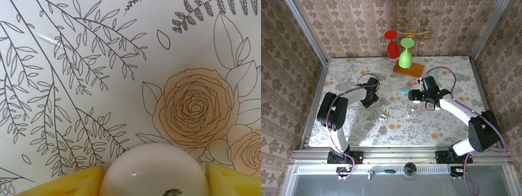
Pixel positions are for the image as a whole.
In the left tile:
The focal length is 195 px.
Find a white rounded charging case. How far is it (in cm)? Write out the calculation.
Pixel: (155, 186)
Endpoints: (102, 183), (207, 183)
Apparent size = 207 - 102 = 105 px
Physical size: about 4.5 cm
Depth = focal length * physical size / apparent size = 195 * 4.5 / 105 = 8.4 cm
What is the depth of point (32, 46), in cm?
8.2
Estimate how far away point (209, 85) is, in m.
0.092
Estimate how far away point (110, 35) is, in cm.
8.4
